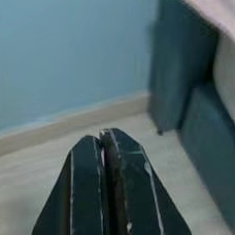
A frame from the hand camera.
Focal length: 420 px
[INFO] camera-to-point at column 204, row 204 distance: 35 inches
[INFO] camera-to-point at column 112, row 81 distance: 36 inches
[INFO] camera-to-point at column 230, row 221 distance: 34 inches
